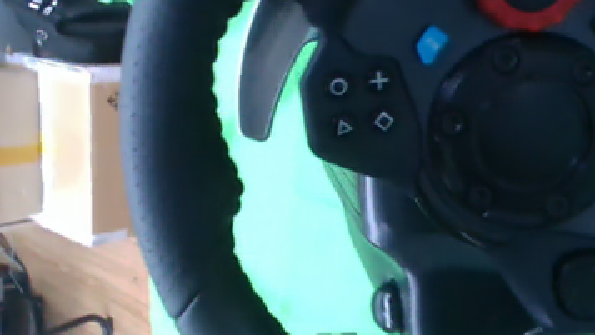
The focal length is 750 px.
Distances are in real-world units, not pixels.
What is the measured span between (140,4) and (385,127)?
0.09 metres

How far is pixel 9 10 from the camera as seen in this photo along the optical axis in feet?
6.75

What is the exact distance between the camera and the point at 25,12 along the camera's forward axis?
1.96m

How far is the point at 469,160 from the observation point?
25.9 cm

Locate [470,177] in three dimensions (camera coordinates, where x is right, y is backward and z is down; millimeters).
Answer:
(61, -260, 4)

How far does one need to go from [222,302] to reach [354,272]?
32.0cm

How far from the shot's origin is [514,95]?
254 mm

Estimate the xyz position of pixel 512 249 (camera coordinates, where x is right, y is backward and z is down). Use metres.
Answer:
(0.078, -0.271, 0.030)

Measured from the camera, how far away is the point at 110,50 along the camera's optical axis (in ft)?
6.26

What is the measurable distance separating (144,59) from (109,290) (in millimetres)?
2672

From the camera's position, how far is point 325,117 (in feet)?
0.82

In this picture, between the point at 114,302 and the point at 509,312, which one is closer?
the point at 509,312

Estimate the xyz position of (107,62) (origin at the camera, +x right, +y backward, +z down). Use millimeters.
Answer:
(-474, -1913, -263)

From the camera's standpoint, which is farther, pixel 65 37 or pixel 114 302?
pixel 114 302

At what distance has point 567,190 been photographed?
262 mm

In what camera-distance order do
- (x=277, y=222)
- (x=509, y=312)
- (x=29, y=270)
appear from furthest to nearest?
(x=29, y=270), (x=277, y=222), (x=509, y=312)

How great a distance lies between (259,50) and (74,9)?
171.0cm

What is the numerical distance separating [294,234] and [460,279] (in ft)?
0.91

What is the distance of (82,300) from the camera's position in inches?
115.91

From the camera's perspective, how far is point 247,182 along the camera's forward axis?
2.085 feet

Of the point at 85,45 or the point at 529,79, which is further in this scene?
the point at 85,45

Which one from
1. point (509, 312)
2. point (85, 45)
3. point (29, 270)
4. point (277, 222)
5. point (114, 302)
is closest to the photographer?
point (509, 312)

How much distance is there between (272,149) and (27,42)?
165.9 centimetres
